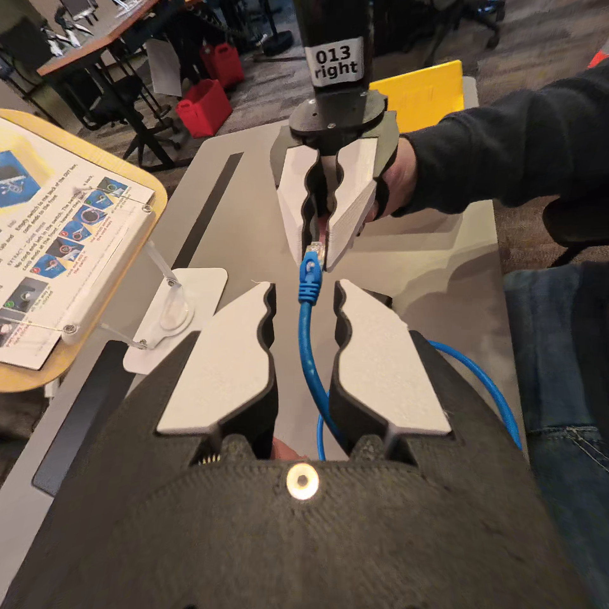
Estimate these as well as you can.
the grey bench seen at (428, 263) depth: 0.4 metres.
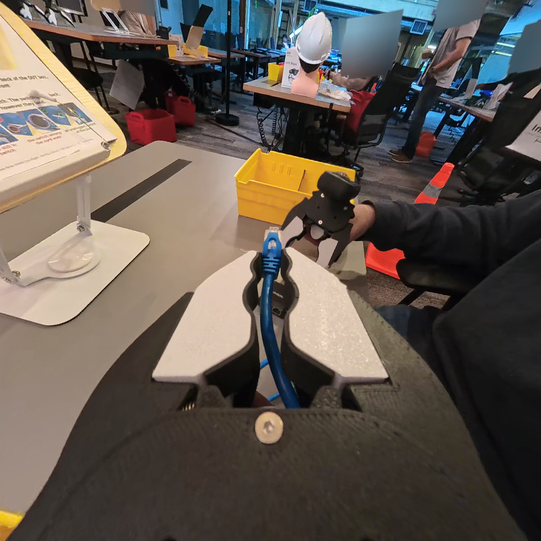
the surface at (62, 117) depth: 0.3 metres.
